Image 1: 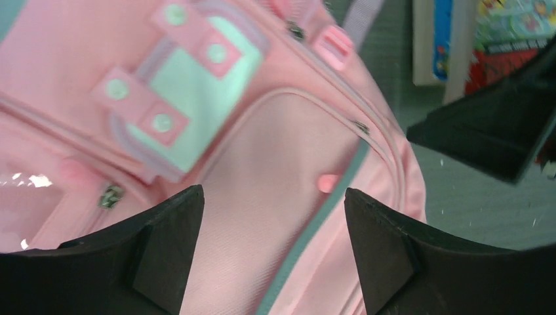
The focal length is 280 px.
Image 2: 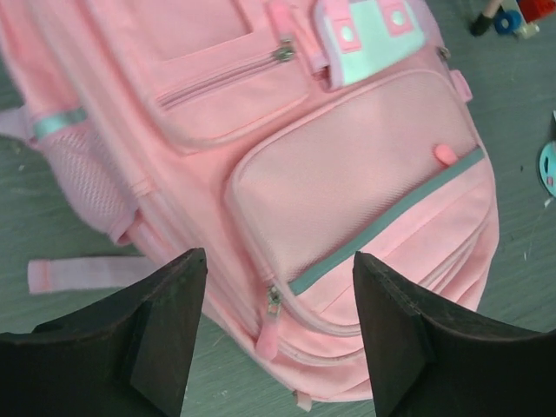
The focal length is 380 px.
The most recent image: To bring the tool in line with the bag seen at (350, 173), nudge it right.
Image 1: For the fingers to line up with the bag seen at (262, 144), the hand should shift 0.008 meters to the left.
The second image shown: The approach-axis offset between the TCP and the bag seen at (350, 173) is 0.105 meters.
